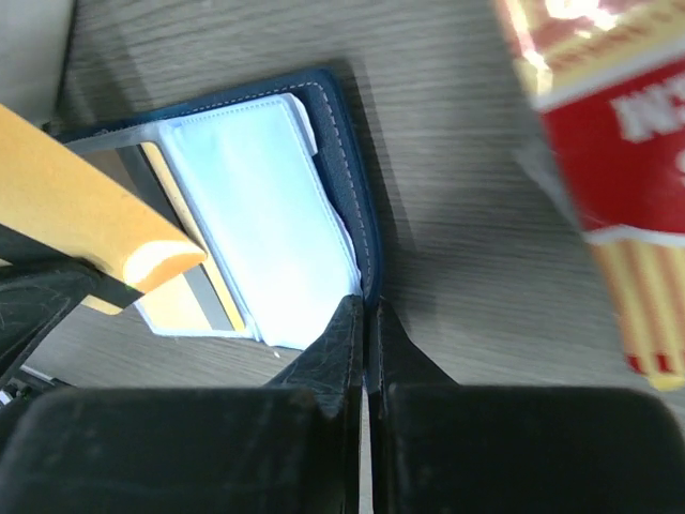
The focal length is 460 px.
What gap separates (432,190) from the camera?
0.124 m

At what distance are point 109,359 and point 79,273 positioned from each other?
19.4 cm

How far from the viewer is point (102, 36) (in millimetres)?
163

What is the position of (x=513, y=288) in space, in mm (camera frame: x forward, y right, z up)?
(127, 48, -9)

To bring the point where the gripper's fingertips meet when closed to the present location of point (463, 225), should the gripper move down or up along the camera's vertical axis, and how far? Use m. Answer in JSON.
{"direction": "up", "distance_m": 0.026}

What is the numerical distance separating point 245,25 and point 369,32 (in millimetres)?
39

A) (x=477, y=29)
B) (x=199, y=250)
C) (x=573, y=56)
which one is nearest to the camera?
(x=573, y=56)

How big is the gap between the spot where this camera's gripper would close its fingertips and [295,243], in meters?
0.032

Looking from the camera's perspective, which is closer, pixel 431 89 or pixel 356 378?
pixel 356 378

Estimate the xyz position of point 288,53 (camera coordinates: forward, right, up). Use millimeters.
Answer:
(126, -14, 55)

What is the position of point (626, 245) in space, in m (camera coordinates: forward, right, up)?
(0.082, 0.053, 0.002)

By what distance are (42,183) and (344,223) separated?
0.323 feet

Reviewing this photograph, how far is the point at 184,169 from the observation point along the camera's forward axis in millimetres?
161

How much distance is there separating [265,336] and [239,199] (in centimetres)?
6.3

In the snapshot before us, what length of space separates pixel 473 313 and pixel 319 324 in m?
0.057

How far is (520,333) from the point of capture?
13.4 cm

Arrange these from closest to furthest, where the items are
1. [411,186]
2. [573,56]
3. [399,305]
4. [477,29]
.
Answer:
[573,56], [477,29], [411,186], [399,305]

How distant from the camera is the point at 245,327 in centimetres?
19.3

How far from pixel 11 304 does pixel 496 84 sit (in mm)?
173

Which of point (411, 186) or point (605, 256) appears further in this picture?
point (411, 186)

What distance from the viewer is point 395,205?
134mm

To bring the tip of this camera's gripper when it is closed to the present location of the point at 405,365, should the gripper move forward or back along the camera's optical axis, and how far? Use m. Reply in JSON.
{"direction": "back", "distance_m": 0.059}

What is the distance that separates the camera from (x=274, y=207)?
147mm

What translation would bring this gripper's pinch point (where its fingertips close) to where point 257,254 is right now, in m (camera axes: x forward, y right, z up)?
(0.016, -0.038, 0.018)

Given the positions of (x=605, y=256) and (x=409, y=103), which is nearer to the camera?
(x=605, y=256)

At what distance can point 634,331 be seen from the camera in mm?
89

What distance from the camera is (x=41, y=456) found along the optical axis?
3.3cm
